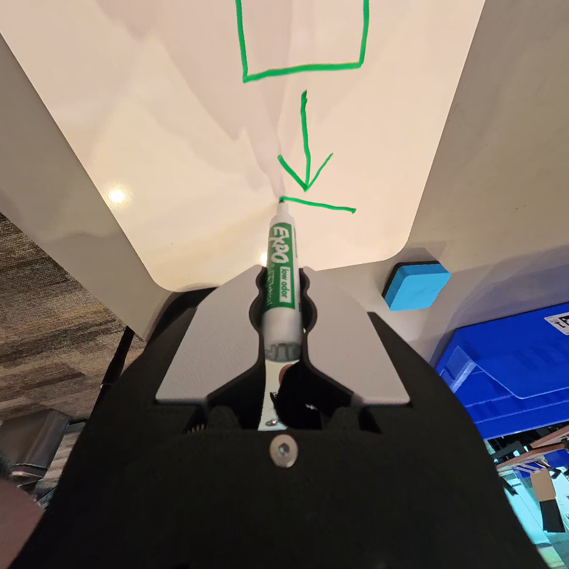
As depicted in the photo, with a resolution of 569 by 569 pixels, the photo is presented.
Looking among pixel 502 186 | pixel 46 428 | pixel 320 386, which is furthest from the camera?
pixel 46 428

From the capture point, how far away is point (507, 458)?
8.181ft

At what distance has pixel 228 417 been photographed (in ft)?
0.191

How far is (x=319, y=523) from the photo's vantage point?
0.041m

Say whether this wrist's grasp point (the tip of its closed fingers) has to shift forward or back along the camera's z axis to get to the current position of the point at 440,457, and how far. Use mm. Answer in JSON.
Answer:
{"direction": "back", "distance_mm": 92}

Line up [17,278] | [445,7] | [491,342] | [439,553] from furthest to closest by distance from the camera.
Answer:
[17,278], [491,342], [445,7], [439,553]

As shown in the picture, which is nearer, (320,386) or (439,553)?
(439,553)

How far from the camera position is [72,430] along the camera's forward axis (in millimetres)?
1962

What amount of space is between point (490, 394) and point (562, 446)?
2.728 metres

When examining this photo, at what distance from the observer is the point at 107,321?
1.263m

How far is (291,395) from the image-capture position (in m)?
0.147

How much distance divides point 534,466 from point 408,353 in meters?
3.875

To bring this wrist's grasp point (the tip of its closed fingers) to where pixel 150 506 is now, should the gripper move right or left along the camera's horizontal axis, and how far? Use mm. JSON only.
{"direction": "left", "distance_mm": 23}

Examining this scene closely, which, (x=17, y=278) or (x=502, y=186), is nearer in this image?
(x=502, y=186)

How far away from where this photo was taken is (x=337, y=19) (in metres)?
0.118

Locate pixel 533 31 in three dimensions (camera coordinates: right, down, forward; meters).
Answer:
(0.139, -0.141, 0.133)

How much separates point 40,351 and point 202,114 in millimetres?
1851

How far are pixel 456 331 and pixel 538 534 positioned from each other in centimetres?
677.6

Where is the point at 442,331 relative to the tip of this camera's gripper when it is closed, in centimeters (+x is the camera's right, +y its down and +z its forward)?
(22.8, 7.6, 19.9)

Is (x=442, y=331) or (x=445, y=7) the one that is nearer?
(x=445, y=7)

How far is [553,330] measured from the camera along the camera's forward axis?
0.311 m

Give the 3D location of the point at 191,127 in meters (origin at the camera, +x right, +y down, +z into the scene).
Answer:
(-0.054, -0.091, 0.138)

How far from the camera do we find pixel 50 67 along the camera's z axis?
11.4cm

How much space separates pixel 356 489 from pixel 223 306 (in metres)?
0.070

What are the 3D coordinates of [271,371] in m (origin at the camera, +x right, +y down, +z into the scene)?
(-0.020, 0.132, 0.362)

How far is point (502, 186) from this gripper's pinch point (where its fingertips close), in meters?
0.202

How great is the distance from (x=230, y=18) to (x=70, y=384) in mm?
2185
